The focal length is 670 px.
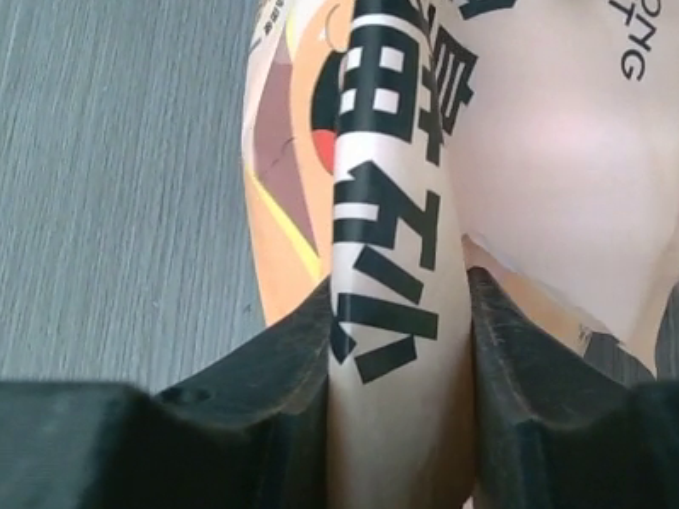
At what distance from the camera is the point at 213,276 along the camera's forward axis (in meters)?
0.288

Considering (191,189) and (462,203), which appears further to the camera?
(191,189)

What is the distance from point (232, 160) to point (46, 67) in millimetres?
108

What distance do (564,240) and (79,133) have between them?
0.816 feet

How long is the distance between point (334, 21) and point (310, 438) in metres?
0.106

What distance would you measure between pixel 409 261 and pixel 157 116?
238 millimetres

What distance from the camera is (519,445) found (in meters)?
0.061

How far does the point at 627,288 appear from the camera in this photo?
0.457 ft

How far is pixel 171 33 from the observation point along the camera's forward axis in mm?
311

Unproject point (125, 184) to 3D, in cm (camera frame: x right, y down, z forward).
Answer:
(-9.3, -3.1, 30.5)

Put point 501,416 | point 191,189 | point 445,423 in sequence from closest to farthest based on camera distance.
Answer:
point 501,416
point 445,423
point 191,189

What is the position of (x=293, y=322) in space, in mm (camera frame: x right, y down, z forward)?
(-7, 11, 109)

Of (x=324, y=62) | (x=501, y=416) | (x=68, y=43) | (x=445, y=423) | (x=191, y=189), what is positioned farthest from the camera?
(x=68, y=43)

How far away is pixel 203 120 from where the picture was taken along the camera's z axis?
300mm

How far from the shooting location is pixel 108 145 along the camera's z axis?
0.310 m

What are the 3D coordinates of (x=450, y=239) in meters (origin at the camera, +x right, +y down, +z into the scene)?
(0.017, -0.002, 0.100)

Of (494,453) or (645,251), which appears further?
(645,251)

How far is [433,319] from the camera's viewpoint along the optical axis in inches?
3.83

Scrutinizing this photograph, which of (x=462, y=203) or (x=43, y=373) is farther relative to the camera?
(x=43, y=373)

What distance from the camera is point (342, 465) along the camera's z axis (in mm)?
92

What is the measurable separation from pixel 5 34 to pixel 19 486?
1.156 ft

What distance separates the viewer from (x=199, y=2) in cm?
31.0
